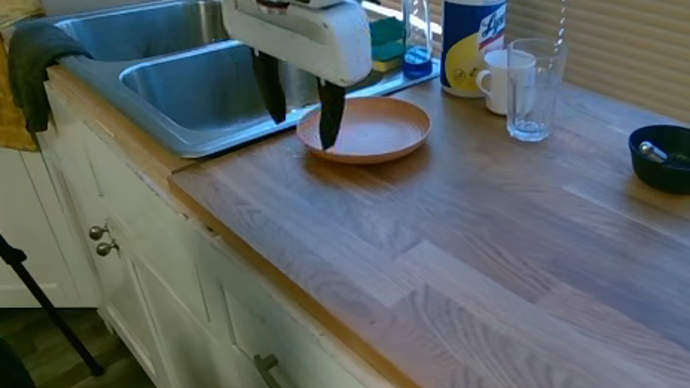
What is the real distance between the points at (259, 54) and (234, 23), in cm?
4.2
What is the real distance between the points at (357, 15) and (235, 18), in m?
0.170
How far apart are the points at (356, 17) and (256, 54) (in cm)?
16.5
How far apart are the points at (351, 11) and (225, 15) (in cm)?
18.5
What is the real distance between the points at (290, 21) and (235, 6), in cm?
8.9
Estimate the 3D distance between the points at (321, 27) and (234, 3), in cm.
13.7
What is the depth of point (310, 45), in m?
0.581
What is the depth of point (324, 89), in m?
0.609
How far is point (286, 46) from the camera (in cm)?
60.6
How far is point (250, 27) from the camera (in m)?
0.632
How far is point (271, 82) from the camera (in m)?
0.674
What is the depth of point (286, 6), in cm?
57.2
